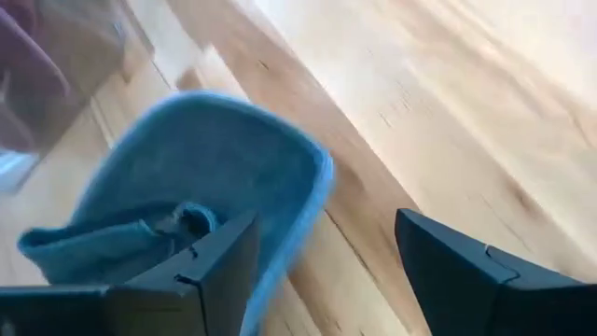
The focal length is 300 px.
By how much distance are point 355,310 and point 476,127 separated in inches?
4.60

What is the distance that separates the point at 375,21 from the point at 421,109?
0.205ft

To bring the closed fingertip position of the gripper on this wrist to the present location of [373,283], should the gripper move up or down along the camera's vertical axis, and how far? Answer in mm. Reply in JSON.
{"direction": "down", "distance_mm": 44}

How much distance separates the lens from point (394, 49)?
17.4cm

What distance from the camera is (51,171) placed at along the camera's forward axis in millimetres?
305

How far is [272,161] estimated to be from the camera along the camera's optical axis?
18.2 cm

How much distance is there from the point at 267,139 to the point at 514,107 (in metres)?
0.132

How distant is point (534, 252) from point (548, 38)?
10.2 centimetres

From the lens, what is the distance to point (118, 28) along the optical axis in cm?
28.4

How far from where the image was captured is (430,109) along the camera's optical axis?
0.163 metres

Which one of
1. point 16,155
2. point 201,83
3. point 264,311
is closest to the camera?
point 264,311

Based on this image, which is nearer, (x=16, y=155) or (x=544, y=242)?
(x=544, y=242)

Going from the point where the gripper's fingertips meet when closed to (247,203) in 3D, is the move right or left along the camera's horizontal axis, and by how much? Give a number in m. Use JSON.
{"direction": "left", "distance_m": 0.046}

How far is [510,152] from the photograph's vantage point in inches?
5.73

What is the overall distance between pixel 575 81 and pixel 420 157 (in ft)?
0.248

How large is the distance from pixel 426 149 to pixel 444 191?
24 millimetres

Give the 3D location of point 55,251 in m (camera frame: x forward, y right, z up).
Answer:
(0.188, -0.157, -0.052)

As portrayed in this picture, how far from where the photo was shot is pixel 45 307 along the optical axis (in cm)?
3.4

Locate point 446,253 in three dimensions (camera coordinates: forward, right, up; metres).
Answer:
(0.074, 0.035, -0.021)

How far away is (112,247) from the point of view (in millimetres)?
191

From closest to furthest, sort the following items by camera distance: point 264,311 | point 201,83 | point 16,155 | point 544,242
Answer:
point 544,242, point 264,311, point 201,83, point 16,155

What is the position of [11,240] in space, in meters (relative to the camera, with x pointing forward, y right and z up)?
(0.320, -0.314, -0.076)

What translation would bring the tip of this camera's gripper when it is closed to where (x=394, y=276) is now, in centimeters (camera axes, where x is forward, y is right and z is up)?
(5.2, 3.7, -3.9)

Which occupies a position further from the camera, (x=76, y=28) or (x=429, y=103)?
(x=76, y=28)

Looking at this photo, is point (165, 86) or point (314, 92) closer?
point (314, 92)

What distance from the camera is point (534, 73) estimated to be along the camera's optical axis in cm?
14.5

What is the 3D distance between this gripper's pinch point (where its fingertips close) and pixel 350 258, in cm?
7.2
